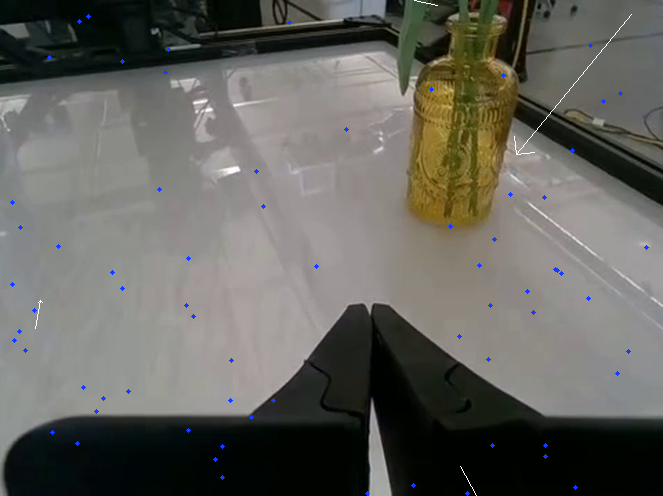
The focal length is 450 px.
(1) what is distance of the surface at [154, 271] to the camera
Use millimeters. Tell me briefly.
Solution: Roughly 278 millimetres.
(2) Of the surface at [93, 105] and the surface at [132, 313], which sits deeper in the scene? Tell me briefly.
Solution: The surface at [93, 105] is farther.
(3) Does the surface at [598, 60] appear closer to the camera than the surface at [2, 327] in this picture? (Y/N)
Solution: N
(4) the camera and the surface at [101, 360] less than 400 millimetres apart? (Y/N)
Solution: Y
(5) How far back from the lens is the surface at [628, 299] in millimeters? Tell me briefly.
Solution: About 255 millimetres from the camera.
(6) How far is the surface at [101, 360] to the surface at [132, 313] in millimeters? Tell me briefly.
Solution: It's about 33 millimetres.
